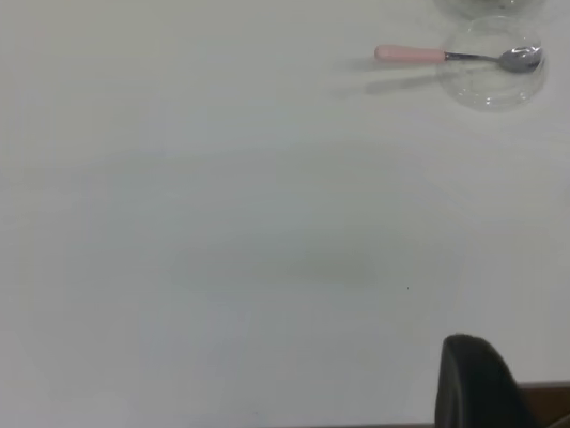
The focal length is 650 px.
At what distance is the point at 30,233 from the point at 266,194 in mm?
193

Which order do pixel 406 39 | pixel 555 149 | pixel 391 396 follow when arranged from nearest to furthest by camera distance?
pixel 391 396, pixel 555 149, pixel 406 39

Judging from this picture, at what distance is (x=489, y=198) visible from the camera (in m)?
0.513

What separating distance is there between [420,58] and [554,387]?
0.290m

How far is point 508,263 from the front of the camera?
1.600 ft

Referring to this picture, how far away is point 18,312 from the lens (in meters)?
0.502

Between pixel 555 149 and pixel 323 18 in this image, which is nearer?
pixel 555 149

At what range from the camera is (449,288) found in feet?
1.584

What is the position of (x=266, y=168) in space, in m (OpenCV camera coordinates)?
(-0.015, -0.038, 0.541)

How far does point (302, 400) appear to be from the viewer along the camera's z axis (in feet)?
1.494

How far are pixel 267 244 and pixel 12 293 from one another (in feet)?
0.661

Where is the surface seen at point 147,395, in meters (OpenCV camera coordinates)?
(-0.098, 0.130, 0.466)

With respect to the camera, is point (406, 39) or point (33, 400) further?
point (406, 39)

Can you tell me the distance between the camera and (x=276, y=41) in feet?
1.964

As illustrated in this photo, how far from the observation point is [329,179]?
532 mm

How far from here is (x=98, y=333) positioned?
0.489 metres

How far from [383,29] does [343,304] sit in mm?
261

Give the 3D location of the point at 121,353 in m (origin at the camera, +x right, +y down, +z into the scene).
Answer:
(-0.120, 0.103, 0.481)

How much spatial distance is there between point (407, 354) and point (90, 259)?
255mm

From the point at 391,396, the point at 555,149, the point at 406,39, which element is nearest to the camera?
the point at 391,396

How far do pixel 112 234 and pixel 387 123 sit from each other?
0.798ft

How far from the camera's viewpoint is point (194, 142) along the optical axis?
55.8 cm
